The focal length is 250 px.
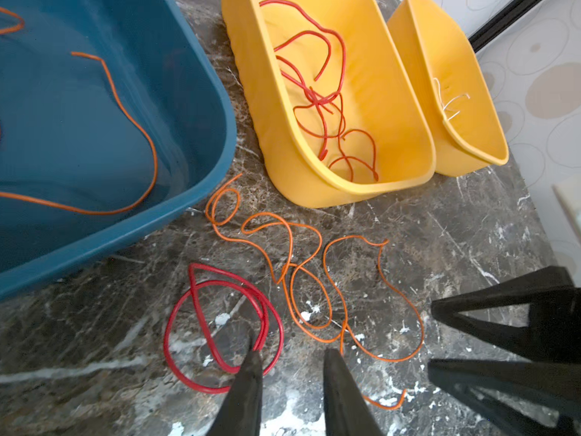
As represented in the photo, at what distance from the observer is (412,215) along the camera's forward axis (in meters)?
0.30

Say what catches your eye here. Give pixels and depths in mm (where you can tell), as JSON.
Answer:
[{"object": "blue tray", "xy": [69, 131], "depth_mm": 151}, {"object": "red cable", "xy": [192, 271]}, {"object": "long orange cable", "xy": [290, 249]}]

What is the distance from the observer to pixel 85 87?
16.2cm

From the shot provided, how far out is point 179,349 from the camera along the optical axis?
0.15 m

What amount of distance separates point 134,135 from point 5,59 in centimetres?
7.2

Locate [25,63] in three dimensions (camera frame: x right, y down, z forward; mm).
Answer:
(-155, -85, 150)

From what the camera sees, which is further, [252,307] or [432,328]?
[432,328]

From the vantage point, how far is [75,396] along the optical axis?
12.2 cm

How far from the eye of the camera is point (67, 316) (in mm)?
129

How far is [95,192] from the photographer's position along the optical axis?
0.487 feet

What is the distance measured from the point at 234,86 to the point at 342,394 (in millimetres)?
229

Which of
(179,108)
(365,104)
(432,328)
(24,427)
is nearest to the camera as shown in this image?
(24,427)

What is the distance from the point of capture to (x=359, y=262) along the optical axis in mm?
239

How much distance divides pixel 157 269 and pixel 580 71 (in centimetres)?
82.7

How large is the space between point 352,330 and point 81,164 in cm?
21.9

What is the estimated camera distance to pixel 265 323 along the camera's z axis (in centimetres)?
17.6

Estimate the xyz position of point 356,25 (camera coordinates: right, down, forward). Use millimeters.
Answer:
(75, -202, 287)

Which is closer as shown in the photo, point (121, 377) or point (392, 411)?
point (121, 377)
